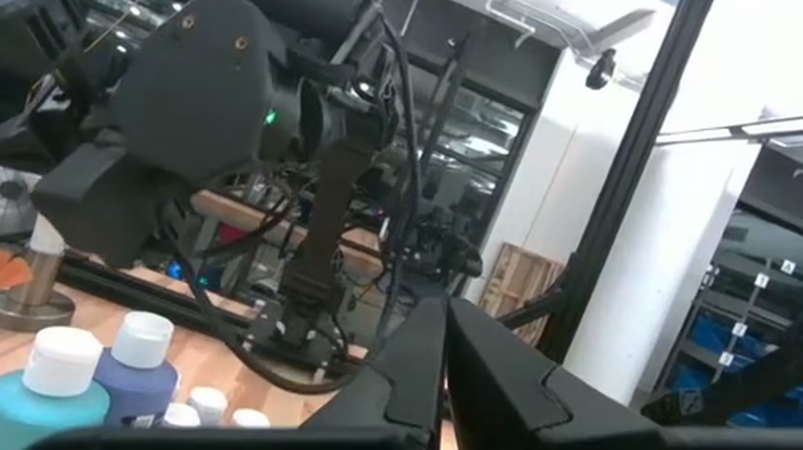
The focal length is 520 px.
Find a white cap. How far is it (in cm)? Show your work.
Pixel: (66, 346)
Edge pixels: (51, 396), (73, 329)
Size in pixels = sqrt((73 - 51)^2 + (396 - 329)^2) = 71 px
Actual size ≈ 3.3 cm
Depth = focal length * actual size / size in pixels = 520 * 3.3 / 71 = 24.2 cm
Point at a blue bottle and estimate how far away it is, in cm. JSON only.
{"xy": [44, 400], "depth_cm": 24.2}
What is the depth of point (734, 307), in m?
3.758
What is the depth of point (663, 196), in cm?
358.1
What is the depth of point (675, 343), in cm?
362.7
